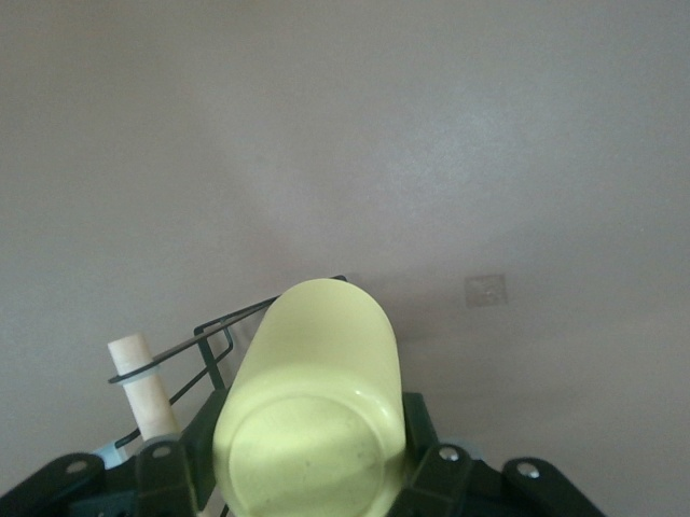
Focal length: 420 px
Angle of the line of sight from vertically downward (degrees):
9
